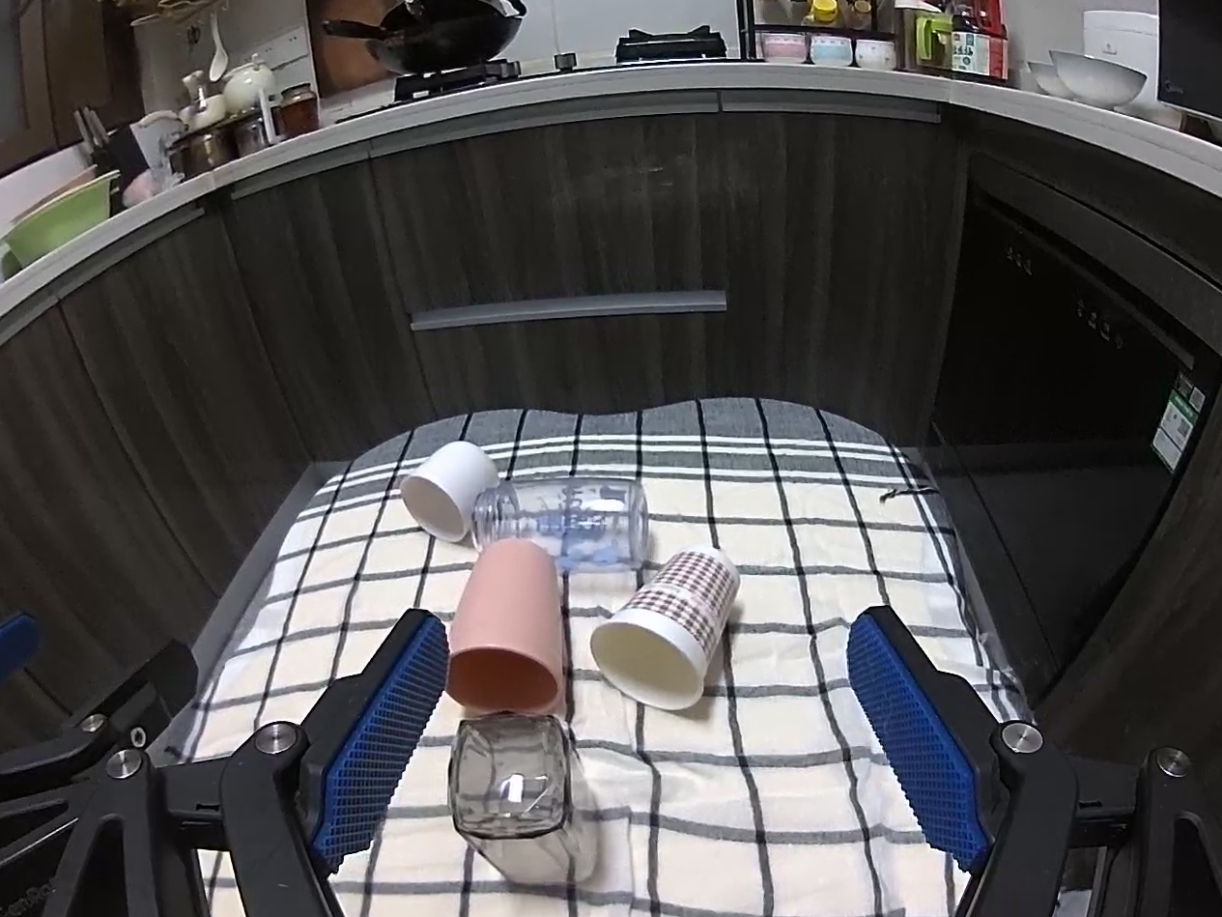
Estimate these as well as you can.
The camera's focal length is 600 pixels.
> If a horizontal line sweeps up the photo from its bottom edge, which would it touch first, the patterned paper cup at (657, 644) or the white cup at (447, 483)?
The patterned paper cup
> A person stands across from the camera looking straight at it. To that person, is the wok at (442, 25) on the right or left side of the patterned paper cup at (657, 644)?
Right
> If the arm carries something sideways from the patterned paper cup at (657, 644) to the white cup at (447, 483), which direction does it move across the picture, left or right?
Left
